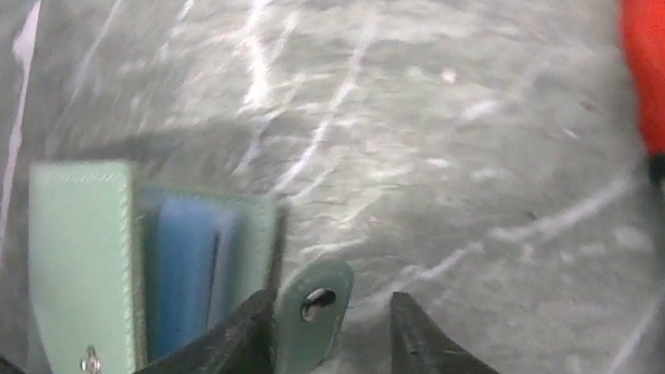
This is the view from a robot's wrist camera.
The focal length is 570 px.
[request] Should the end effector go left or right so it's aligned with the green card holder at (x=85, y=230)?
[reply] Left
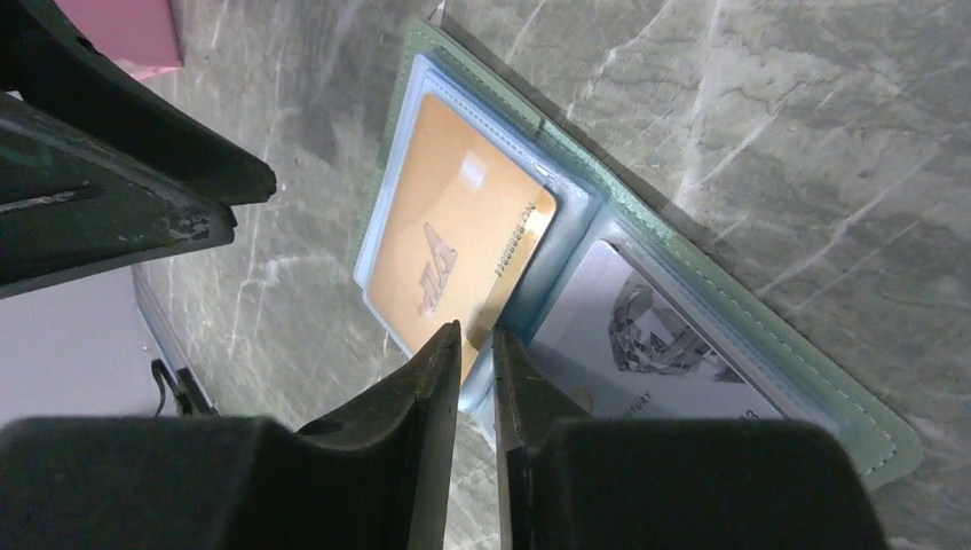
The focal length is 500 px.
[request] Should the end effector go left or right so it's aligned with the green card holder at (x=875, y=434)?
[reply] Right
